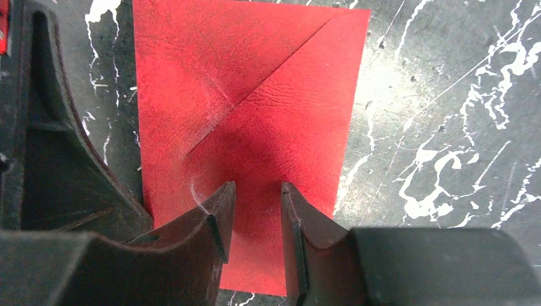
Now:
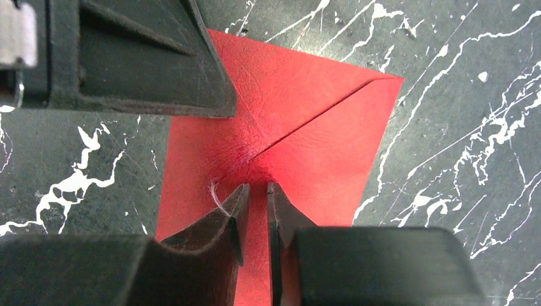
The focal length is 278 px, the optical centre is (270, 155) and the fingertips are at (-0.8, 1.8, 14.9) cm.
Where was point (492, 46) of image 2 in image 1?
out of view
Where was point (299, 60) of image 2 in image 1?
[248, 10]
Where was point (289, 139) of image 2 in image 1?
[251, 98]
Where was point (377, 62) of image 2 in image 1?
[343, 2]
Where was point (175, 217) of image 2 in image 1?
[157, 190]
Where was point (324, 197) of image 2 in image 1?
[303, 158]
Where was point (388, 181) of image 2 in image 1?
[380, 136]
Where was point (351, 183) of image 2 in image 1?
[330, 140]
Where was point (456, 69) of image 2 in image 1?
out of view
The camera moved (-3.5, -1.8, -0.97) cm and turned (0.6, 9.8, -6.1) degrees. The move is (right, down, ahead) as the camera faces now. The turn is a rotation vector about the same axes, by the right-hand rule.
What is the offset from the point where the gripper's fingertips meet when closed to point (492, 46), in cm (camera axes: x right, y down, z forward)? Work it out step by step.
Same point in image 1: out of view, so can't triangulate
Estimated depth: about 13.9 cm
Right of the camera = (x - centre x) * depth / focal length = (492 - 270) * 13.9 / 278 = 11.1 cm
Down from the camera = (y - centre y) * depth / focal length = (46 - 155) * 13.9 / 278 = -5.5 cm
From the fingertips = (right, down, depth) - fingertips = (11.1, -5.5, 13.9) - (-0.8, 1.8, 14.9) = (11.9, -7.3, -1.0) cm
Would the fingertips close on that exact spot? no
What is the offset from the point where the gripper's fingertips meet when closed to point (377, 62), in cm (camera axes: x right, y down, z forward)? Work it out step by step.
Same point in image 1: (343, 2)
Lens distortion: small
Without the rotation = (343, 2) rotated by (-0.6, -9.8, 6.1) degrees = (309, 17)
Disparity in x = 309 - 377 = -68 px
Pixels from centre = 309 - 270 = 39 px
Depth = (focal length * move right - pixels from centre * move ahead) / disparity = (278 * (-3.5) - 39 * (-0.97)) / (-68) = (-973 - (-37.83)) / (-68) = -935.17 / (-68) = 13.8 cm
Right of the camera = (x - centre x) * depth / focal length = (377 - 270) * 13.8 / 278 = 5.3 cm
Down from the camera = (y - centre y) * depth / focal length = (62 - 155) * 13.8 / 278 = -4.6 cm
From the fingertips = (right, down, depth) - fingertips = (5.3, -4.6, 13.8) - (-0.8, 1.8, 14.9) = (6.1, -6.4, -1.1) cm
Would the fingertips close on that exact spot? no
